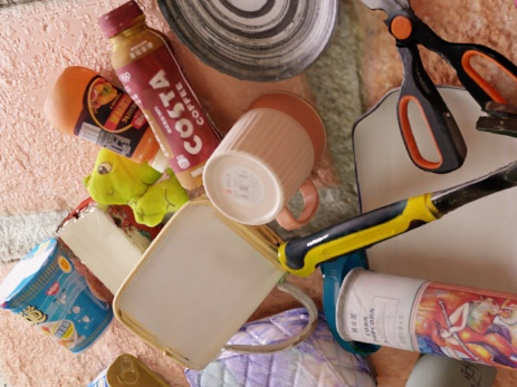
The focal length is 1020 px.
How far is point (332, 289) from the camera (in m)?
1.001
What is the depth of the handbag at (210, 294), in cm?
102.8
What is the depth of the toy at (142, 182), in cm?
102.9
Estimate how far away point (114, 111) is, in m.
0.962
